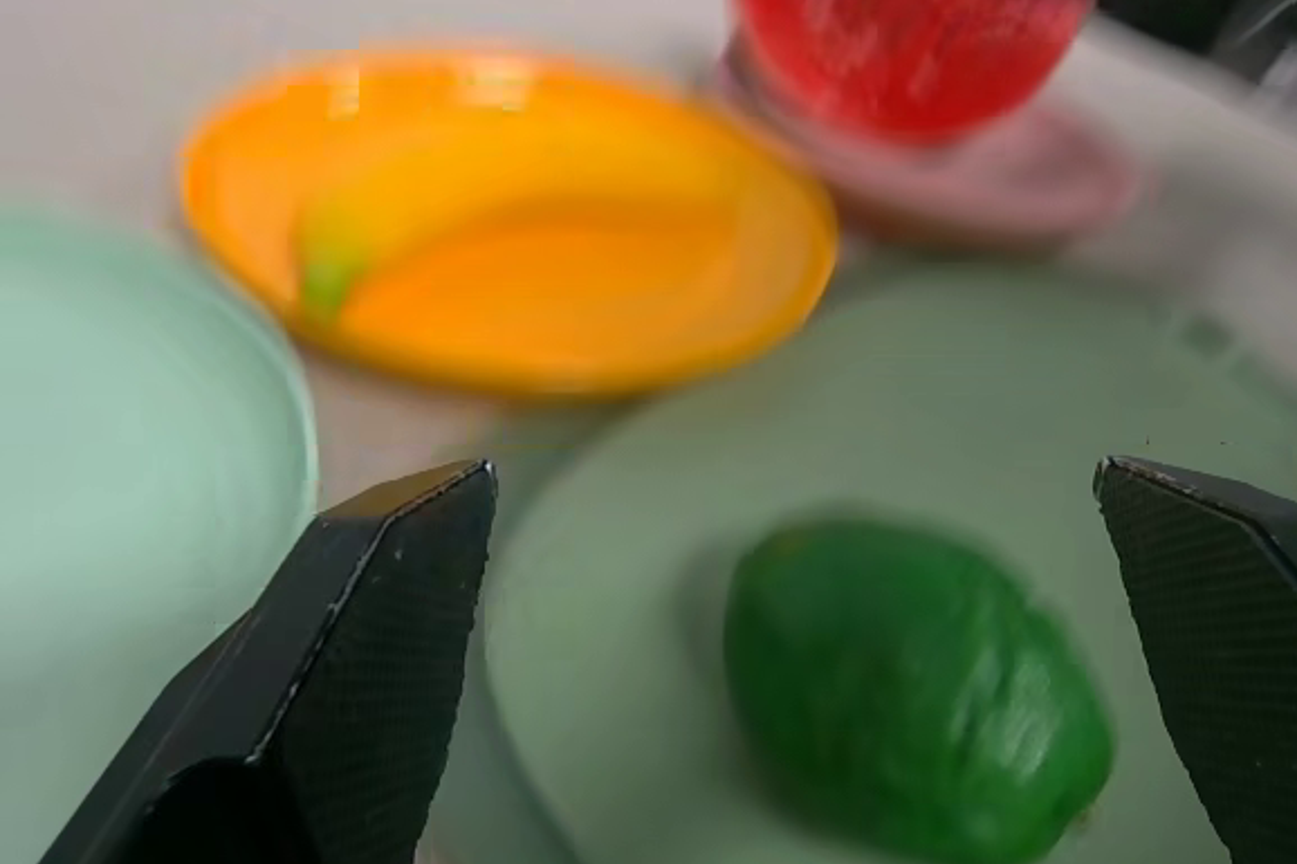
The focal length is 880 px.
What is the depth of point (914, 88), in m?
0.384
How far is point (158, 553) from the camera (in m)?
0.169
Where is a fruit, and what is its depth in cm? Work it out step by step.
Pixel: (914, 687)
Edges: (877, 847), (955, 538)
Span in pixels = √((955 − 877)² + (847 − 538)²) = 319 px
Actual span ≈ 5.3 cm
Distance = focal length × actual span ÷ span in pixels = 880 × 5.3 ÷ 319 = 14.6 cm
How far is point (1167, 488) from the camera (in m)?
0.087
